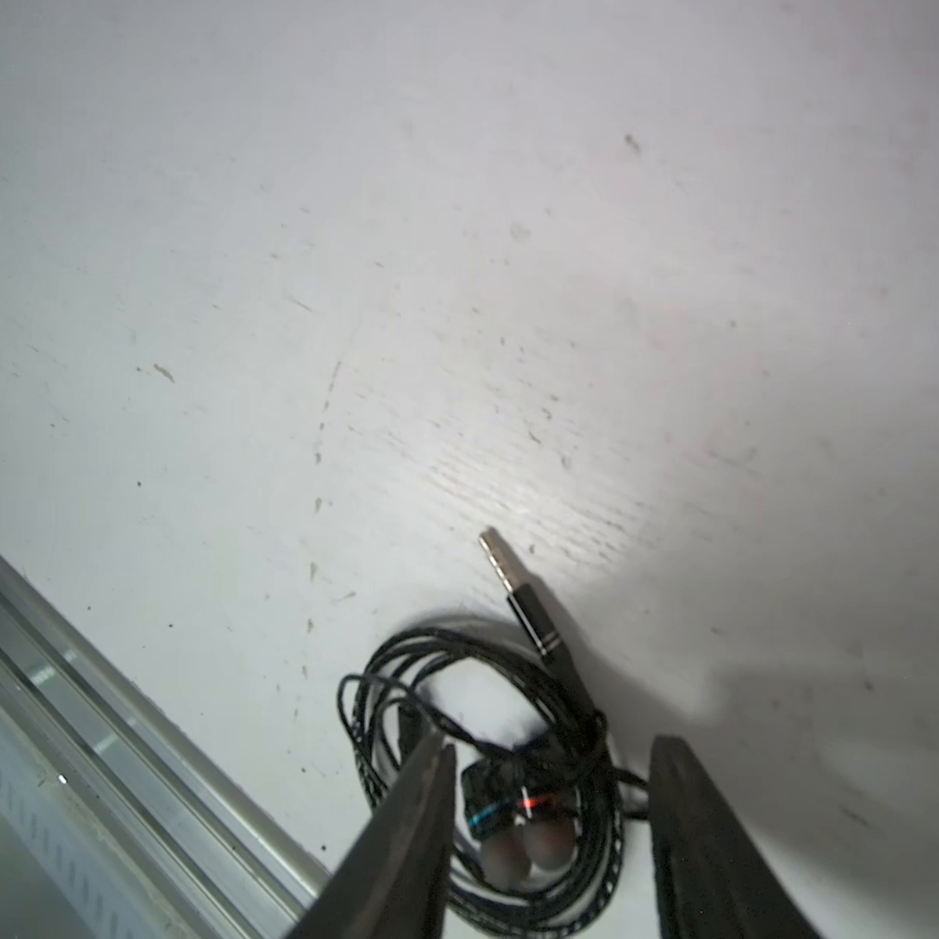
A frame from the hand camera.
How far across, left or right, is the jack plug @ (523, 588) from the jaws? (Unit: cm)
left 0.5 centimeters
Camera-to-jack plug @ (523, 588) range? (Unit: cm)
11.5 centimeters
